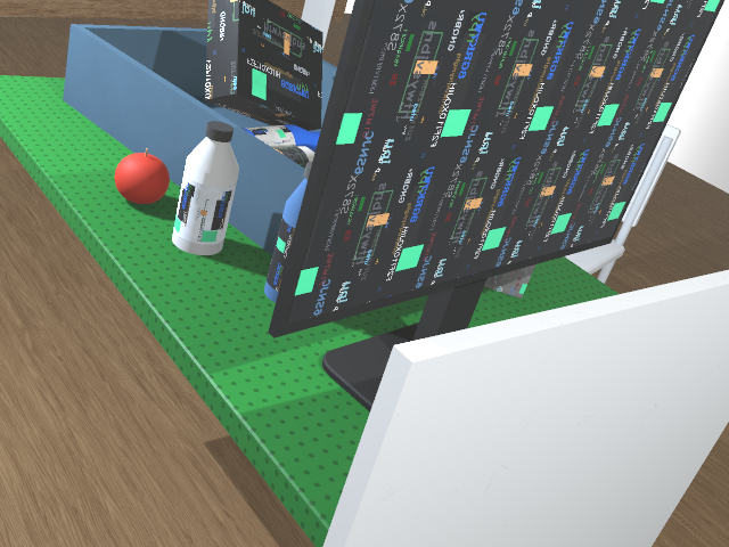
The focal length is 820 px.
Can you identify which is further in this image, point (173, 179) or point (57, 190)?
point (173, 179)

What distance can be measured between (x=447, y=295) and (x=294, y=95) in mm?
557

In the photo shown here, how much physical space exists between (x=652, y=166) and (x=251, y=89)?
1626 mm

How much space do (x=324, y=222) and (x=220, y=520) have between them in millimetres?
1328

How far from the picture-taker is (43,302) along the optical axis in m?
2.26

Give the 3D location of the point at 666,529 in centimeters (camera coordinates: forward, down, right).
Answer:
(214.4, 67.2, 79.5)

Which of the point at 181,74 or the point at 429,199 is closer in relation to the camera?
the point at 429,199

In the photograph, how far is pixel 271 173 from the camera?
3.255 feet

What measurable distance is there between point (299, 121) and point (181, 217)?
366mm

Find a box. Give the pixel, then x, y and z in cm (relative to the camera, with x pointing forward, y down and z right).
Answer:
(264, 63), at (118.5, -30.5, -14.5)

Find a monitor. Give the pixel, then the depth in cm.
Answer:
(475, 154), 68.4 cm

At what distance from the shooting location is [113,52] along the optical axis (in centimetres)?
115.8

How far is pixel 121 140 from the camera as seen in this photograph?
1.19 meters

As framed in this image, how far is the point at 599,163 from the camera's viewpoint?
0.86 metres

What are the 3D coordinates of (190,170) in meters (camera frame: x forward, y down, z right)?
(0.928, -0.117, -0.198)

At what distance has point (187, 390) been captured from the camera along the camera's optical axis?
6.892ft

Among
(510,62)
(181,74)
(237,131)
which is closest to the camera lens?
(510,62)

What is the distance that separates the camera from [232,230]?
1048 mm

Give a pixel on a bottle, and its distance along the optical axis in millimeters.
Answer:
(206, 193), 932 millimeters

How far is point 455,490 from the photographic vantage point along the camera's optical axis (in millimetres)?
690
